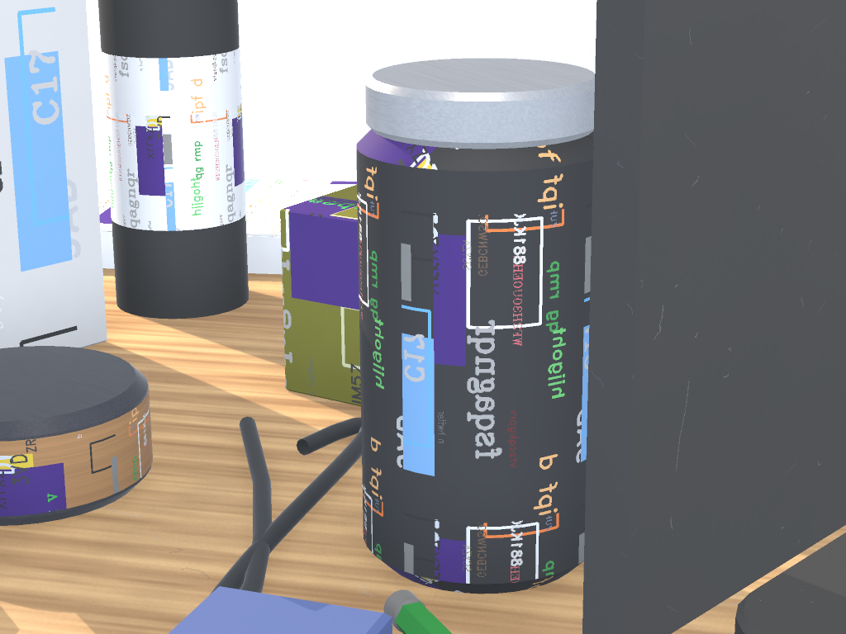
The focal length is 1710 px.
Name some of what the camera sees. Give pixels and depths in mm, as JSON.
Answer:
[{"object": "jar", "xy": [475, 319], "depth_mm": 462}]

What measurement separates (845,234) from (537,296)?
183 mm

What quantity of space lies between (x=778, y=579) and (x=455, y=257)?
128 millimetres

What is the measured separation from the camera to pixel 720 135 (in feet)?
0.818

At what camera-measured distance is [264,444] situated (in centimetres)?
60.7

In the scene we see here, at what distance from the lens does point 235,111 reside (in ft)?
2.454

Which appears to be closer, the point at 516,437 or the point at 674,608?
the point at 674,608

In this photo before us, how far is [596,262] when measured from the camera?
24.4cm

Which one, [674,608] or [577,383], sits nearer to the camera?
[674,608]

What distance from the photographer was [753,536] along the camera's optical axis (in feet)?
0.921

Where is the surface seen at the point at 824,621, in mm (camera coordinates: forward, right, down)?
(453, 106, 81)

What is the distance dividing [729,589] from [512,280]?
0.627ft

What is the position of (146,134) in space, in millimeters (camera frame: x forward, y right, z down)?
(731, -118, -78)

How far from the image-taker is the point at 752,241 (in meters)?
0.262

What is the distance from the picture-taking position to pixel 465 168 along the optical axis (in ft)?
1.479

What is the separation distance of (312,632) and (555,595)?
0.431ft

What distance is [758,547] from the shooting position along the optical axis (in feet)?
0.928

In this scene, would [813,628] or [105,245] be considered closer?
[813,628]
